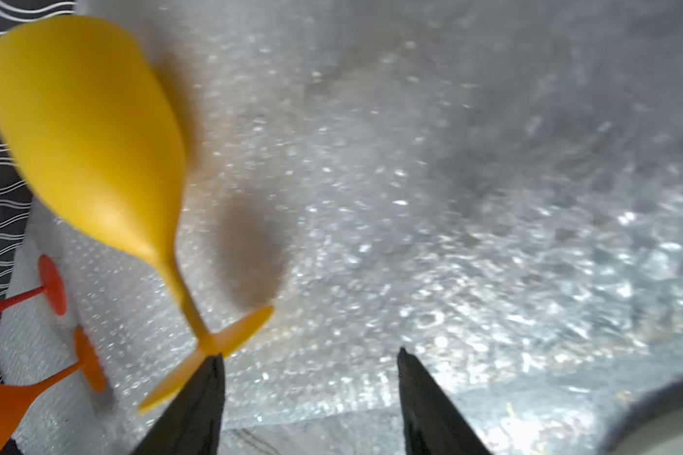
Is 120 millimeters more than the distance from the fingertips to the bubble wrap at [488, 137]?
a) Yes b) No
a
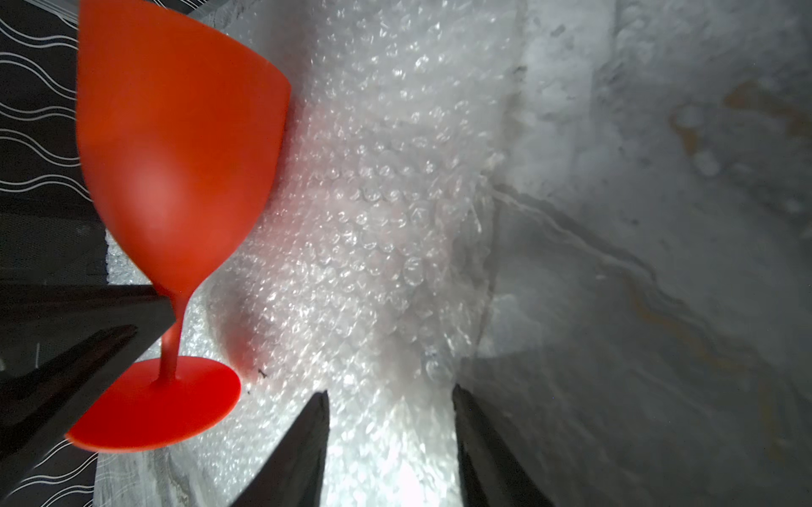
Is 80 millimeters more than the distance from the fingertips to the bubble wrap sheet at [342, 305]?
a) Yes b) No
a
